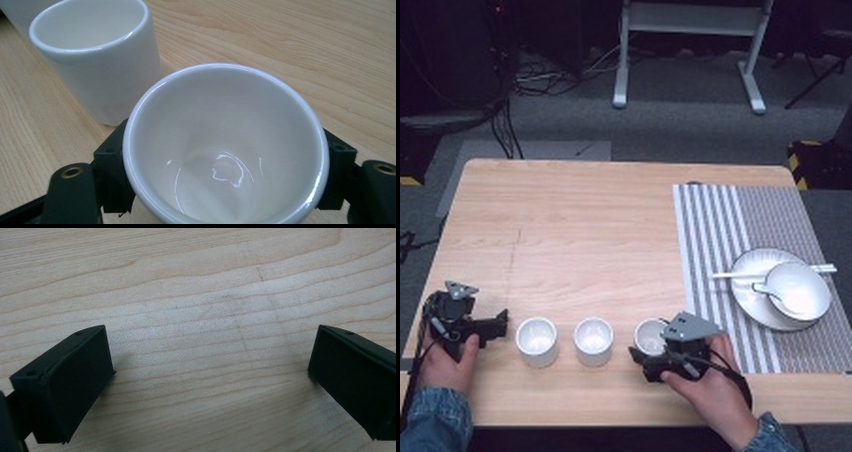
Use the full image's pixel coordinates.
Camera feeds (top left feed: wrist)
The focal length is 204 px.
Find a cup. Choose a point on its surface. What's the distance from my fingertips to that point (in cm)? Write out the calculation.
Where the fingertips would meet: pixel (213, 123), depth ≈ 11.2 cm
Cup: pixel (224, 144), depth ≈ 10.6 cm
Ahead = object depth − fingertip depth = 10.6 − 11.2 = -0.6 cm
Right of the fingertips ≈ 0.5 cm
Down from the fingertips ≈ 1.0 cm
Straight-line distance = √(ahead² + right² + down²) = √((-0.6)² + 0.5² + 1.0²) = 1.3 cm
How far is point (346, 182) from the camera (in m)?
0.069
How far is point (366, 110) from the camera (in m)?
0.154
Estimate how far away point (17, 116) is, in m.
0.155
